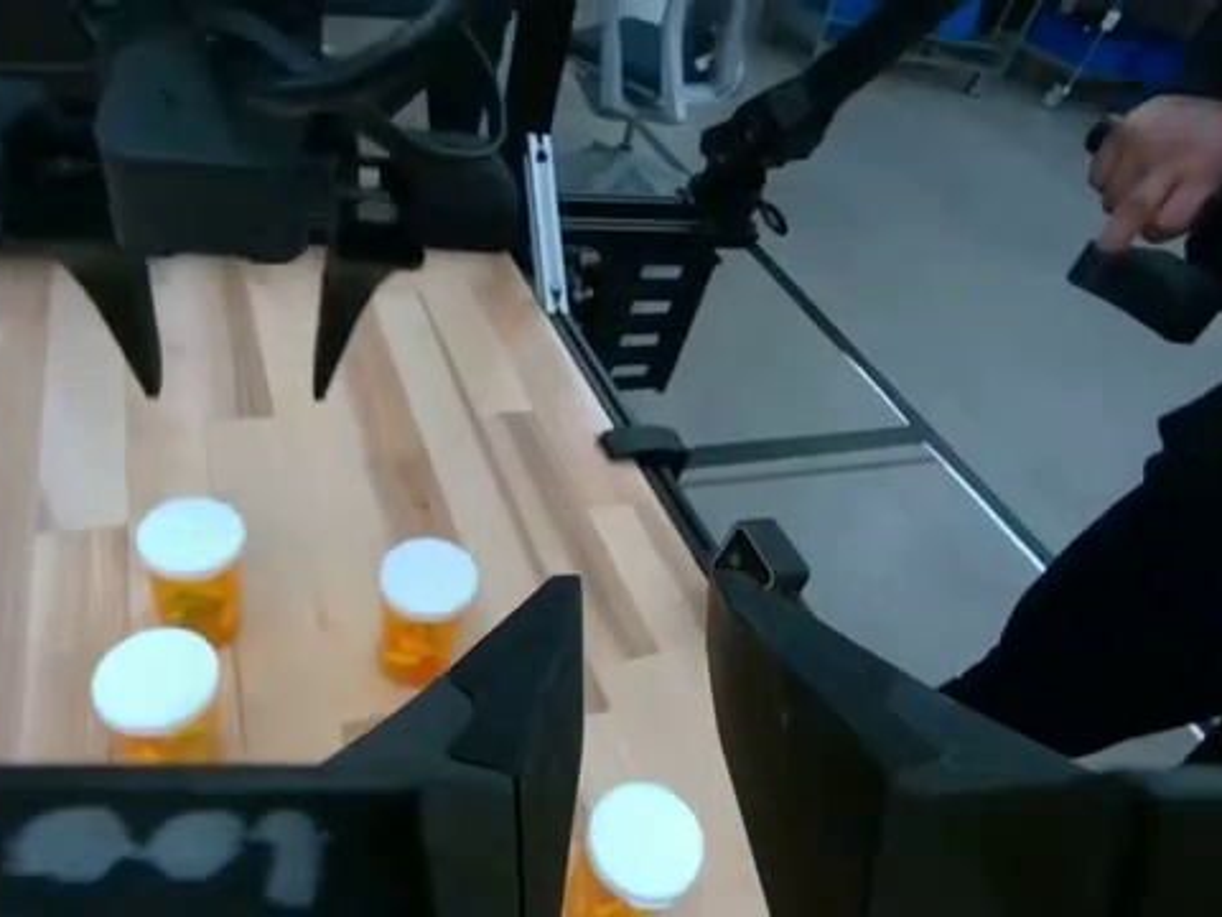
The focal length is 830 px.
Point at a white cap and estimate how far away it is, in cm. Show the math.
Position in the image: (156, 676)
Edges: (92, 681), (217, 681)
Size in the image = 217 - 92 = 125 px
True size ≈ 4.5 cm
Depth = focal length × true size / size in the image = 830 × 4.5 / 125 = 29.9 cm
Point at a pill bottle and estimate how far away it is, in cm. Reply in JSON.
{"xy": [192, 531], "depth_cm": 37.5}
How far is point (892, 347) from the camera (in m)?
2.59
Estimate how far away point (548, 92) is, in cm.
67.3
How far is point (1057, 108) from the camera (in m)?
5.57
